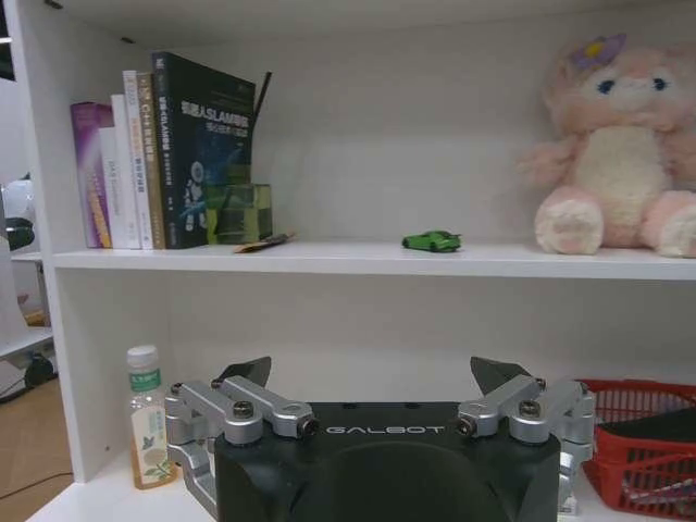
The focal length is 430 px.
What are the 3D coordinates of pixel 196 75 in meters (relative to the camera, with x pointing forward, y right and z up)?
(0.596, -0.214, 0.268)

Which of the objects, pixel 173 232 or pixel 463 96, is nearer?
pixel 173 232

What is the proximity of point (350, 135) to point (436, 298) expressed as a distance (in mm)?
306

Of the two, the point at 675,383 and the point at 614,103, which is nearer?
the point at 614,103

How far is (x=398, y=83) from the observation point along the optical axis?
671mm

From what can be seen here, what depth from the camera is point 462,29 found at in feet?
2.093

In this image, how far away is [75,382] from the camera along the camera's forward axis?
2.011 feet

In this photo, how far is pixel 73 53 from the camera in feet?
1.969

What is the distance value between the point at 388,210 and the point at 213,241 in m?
0.284

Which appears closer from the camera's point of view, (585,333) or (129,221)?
(129,221)

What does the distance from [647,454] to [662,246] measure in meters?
0.261

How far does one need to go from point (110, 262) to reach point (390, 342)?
0.453m

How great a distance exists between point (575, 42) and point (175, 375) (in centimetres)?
89.1

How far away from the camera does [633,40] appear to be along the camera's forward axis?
0.599 metres

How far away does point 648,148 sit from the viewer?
514 mm

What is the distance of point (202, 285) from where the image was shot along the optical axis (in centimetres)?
80.4

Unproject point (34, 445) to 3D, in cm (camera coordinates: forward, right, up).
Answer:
(202.9, -150.6, -85.7)

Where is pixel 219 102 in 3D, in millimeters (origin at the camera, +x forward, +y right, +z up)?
(647, -198, 249)

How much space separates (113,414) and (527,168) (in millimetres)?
732

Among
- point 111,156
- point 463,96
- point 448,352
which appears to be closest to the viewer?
point 111,156

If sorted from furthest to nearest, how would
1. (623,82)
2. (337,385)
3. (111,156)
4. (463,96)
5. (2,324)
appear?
1. (2,324)
2. (337,385)
3. (463,96)
4. (111,156)
5. (623,82)

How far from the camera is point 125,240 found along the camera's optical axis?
610mm

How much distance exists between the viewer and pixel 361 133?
0.696 m
